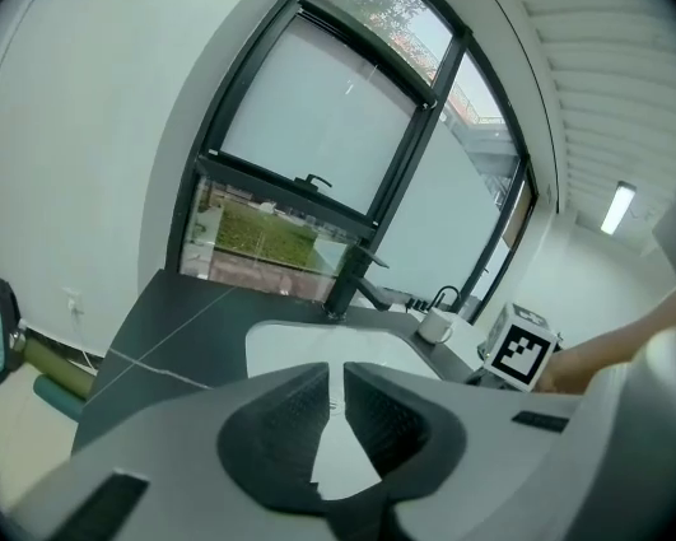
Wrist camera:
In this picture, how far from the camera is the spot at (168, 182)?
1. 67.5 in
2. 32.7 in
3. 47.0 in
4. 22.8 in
4.
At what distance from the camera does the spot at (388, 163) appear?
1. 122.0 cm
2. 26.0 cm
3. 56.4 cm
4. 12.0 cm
1.
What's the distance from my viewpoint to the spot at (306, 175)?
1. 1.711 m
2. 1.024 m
2.
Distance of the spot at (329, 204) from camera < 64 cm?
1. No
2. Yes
1.
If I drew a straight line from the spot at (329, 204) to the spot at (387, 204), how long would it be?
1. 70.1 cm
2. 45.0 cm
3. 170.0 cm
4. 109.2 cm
2.
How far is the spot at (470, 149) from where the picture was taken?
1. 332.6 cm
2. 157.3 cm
2.
